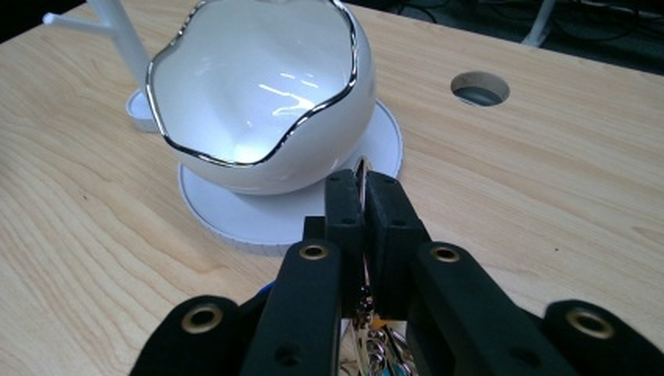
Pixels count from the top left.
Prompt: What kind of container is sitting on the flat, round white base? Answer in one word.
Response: Bowl

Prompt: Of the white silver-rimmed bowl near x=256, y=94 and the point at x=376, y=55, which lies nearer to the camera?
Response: The white silver-rimmed bowl near x=256, y=94 is nearer.

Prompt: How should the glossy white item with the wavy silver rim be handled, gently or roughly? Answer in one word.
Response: Gently

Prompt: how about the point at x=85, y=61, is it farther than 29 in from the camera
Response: No

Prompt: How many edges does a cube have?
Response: Twelve edges

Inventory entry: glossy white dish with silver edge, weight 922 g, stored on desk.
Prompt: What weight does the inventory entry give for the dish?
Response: The entry gives a weight of 922 g.

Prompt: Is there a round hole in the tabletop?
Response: Yes, there is one.

